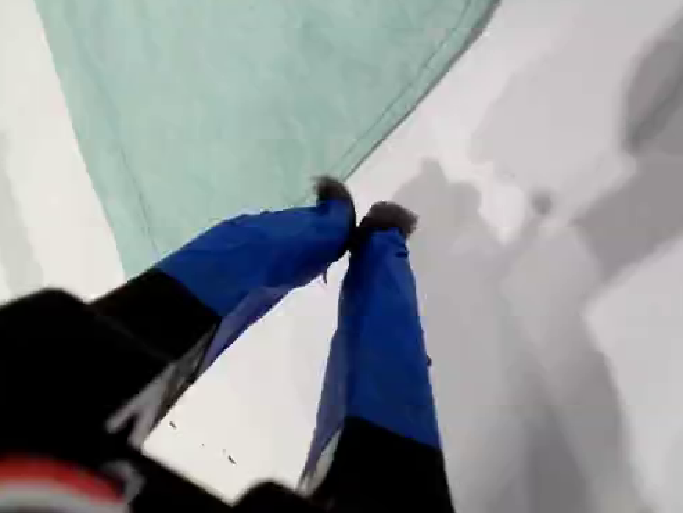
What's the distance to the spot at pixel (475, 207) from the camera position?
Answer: 0.157 metres
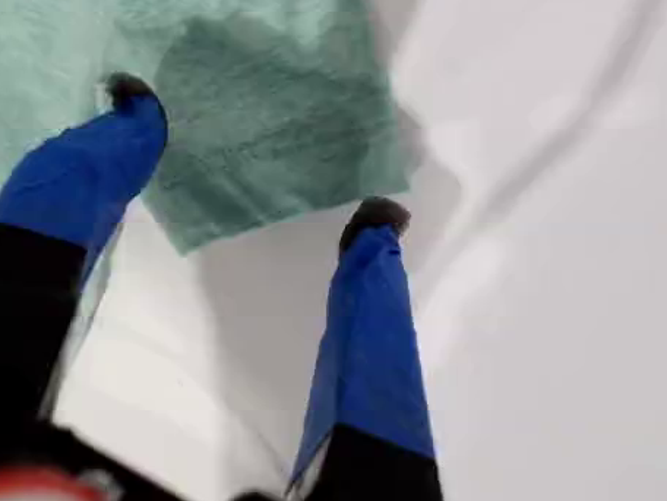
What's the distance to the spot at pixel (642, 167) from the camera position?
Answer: 0.162 metres
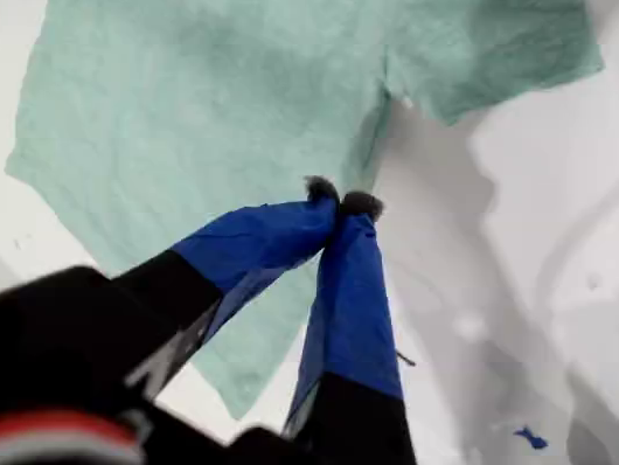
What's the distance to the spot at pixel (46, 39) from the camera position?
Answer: 0.363 metres
